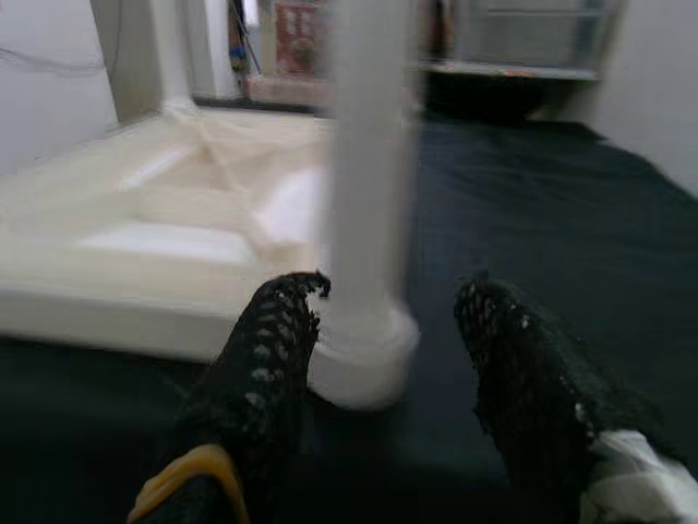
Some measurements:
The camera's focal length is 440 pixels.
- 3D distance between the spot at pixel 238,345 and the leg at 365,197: 95 millimeters
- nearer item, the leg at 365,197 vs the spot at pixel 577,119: the leg at 365,197
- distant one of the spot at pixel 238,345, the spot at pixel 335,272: the spot at pixel 335,272
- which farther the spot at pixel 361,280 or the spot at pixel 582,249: the spot at pixel 582,249
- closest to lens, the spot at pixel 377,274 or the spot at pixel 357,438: the spot at pixel 377,274
